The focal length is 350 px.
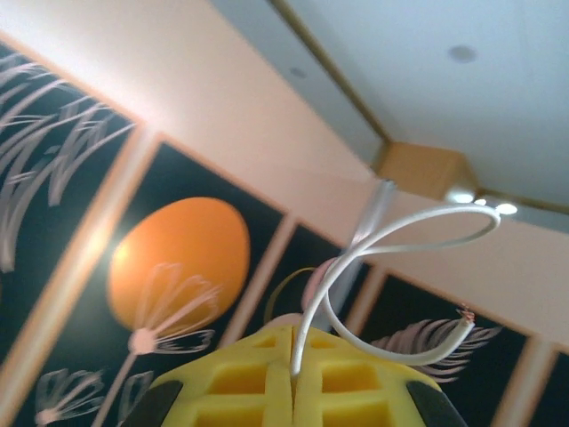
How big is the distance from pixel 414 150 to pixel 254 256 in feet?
9.644

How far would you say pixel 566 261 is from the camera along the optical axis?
2.132 feet

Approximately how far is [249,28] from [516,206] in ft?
9.917

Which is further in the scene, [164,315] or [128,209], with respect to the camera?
[164,315]

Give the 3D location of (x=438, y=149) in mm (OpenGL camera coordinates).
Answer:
(1393, 594, -3127)

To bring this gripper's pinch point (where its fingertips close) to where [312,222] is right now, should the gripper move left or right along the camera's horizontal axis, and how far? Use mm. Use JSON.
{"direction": "right", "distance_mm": 66}

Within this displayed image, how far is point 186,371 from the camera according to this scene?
6.9 cm

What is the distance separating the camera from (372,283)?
87.9cm

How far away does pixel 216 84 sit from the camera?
550 mm

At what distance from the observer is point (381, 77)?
2489 millimetres

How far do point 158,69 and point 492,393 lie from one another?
0.799 m

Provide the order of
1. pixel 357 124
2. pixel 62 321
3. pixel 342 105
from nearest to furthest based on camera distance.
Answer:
pixel 62 321 → pixel 342 105 → pixel 357 124

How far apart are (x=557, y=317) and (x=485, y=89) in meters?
1.895

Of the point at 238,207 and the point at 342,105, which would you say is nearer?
the point at 238,207

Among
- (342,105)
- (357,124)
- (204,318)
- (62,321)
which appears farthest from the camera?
(357,124)

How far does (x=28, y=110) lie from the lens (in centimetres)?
40.4

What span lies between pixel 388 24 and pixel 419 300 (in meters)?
1.755

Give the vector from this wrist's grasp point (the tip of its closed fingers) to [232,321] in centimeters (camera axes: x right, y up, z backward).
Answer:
(-10.5, -18.4, -62.9)

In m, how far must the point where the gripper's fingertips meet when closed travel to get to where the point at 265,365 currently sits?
0.024

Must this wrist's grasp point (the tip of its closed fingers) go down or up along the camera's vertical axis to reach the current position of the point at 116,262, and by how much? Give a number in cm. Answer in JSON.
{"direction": "down", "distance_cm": 3.7}

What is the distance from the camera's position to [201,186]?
1.919 ft

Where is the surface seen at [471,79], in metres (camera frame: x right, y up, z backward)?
(1.131, 0.813, -2.086)

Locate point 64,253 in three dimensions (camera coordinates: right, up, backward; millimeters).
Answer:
(-296, -52, -473)

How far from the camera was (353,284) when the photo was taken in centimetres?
90.9

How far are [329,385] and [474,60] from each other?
7.580ft

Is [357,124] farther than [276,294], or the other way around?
[357,124]

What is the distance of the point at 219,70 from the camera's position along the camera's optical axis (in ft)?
1.791
